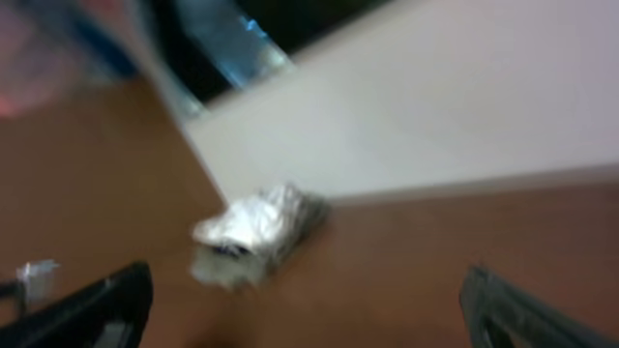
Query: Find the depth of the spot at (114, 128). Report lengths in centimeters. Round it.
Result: It's roughly 100 cm from the lens.
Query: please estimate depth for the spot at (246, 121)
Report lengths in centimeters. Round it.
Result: About 92 cm.
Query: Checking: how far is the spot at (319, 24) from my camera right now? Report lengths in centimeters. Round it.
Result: Its depth is about 66 cm.
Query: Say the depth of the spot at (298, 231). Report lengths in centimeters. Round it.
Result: Estimated at 71 cm.
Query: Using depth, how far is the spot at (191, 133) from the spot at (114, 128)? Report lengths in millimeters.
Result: Around 237 mm.
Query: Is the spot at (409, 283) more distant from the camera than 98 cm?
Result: no
